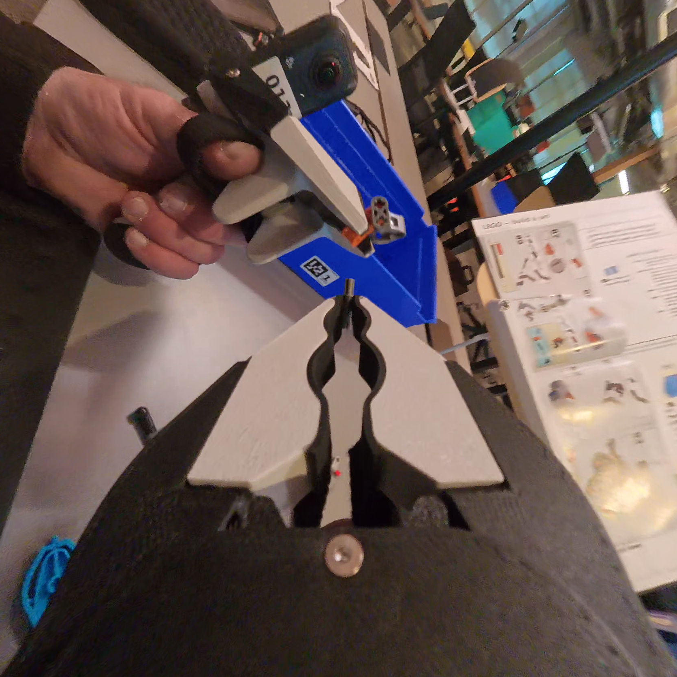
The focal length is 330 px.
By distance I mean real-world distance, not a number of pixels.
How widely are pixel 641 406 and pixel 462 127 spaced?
261.6 centimetres

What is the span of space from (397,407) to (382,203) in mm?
102

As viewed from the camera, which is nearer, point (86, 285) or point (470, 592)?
point (470, 592)

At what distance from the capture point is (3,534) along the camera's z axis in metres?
0.177

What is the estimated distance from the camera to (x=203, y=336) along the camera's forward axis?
0.952 ft

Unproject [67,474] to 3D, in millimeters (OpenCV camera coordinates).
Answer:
(-161, 80, 201)

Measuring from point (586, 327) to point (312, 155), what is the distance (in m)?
0.392

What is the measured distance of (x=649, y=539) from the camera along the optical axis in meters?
0.331

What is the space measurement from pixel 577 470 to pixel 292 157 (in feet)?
1.334

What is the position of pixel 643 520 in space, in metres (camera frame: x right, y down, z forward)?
(0.316, 0.188, 0.335)

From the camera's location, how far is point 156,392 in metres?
0.249

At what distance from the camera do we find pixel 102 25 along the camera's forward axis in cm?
31.5

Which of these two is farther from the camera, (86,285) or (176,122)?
(86,285)

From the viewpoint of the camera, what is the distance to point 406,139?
0.983 m

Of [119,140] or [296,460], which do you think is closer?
[296,460]

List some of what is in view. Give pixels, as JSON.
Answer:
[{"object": "blue bin", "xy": [400, 285]}]

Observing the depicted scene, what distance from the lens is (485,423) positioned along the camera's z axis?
0.249ft

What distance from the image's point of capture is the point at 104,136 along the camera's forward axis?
17.0 cm
